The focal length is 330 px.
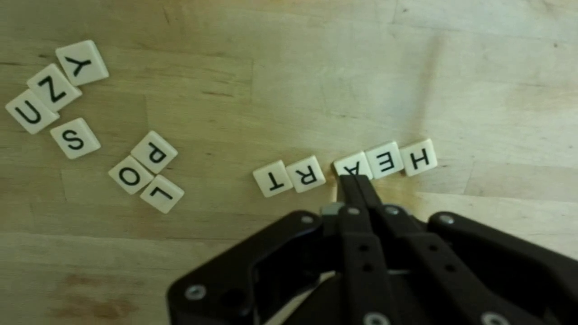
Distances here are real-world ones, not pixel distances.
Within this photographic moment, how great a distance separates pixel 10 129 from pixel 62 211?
5.4 cm

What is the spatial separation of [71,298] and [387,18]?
10.54 inches

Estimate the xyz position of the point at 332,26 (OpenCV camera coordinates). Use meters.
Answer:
(0.020, -0.069, 0.167)

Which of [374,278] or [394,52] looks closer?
[374,278]

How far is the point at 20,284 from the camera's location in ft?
0.73

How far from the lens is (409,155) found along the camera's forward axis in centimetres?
19.4

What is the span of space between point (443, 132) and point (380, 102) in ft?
0.14

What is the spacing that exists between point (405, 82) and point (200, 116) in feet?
0.37

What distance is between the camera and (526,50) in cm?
17.5

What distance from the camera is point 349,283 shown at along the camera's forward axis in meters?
0.08

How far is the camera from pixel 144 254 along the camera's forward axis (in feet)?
0.71

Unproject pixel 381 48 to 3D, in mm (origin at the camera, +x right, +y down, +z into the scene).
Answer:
(47, -60, 172)

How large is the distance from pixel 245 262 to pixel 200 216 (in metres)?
0.12

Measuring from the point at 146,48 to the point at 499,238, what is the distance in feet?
0.57

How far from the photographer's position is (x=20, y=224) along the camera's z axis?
20.5 centimetres

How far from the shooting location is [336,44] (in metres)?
0.17

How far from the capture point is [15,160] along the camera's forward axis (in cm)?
18.8

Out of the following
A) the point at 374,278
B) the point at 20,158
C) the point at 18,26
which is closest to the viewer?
the point at 374,278

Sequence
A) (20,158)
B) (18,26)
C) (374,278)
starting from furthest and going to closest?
(20,158)
(18,26)
(374,278)

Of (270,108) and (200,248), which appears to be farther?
(200,248)

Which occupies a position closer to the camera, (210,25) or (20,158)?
(210,25)

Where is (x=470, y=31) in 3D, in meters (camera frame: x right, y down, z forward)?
(0.092, -0.068, 0.170)

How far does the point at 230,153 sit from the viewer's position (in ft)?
0.63
